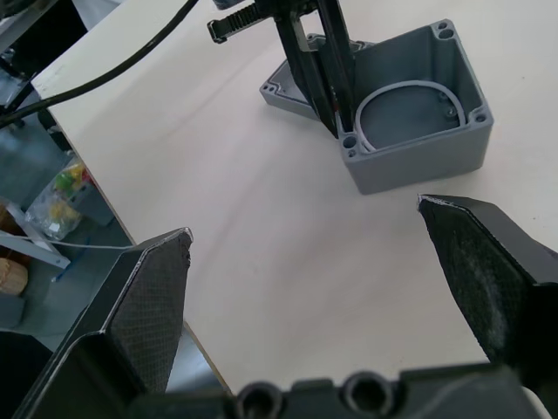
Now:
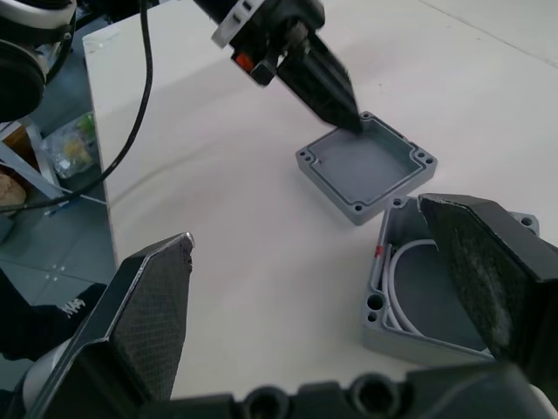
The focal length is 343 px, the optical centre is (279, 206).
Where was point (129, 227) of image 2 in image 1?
[135, 206]
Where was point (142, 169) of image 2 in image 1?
[129, 159]
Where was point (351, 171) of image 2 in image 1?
hidden
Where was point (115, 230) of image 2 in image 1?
[123, 213]
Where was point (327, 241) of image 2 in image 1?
[313, 148]
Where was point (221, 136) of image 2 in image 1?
[190, 107]
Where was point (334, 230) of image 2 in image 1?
[316, 138]
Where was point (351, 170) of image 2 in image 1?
hidden
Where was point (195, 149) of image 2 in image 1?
[171, 126]
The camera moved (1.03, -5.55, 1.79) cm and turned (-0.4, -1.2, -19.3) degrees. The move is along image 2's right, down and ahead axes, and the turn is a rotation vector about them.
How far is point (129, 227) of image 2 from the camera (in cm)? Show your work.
Match in image 1: (135, 206)
Lens distortion: small
Without the rotation = (135, 206) rotated by (0.4, 1.2, 19.3) degrees = (152, 158)
Disparity in y = 158 - 227 = -69 px
Pixels from centre = 158 - 206 = -48 px
Depth = (focal length × move down - pixels from centre × move ahead) / disparity = (343 × (-5.55) - (-48) × 1.79) / (-69) = (-1903.65 - (-85.92)) / (-69) = -1817.73 / (-69) = 26.3 cm
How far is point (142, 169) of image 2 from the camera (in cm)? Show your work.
Match in image 1: (129, 159)
Lens distortion: small
Without the rotation = (129, 159) rotated by (0.4, 1.2, 19.3) degrees = (161, 112)
Disparity in y = 112 - 169 = -57 px
Pixels from centre = 112 - 206 = -94 px
Depth = (focal length × move down - pixels from centre × move ahead) / disparity = (343 × (-5.55) - (-94) × 1.79) / (-57) = (-1903.65 - (-168.26)) / (-57) = -1735.39 / (-57) = 30.4 cm
